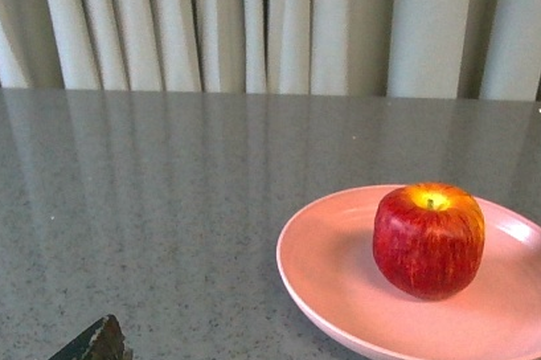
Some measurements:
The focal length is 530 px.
The apple appears at a camera distance of 305 millimeters.
Centering the claw on the plate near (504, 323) means moving it 124 millimeters to the right and 151 millimeters down.
The left/right displacement of the apple relative to the tool tip is 72 millimeters to the right.
Along where the gripper points, the separation between its tips and the plate is 167 millimeters.
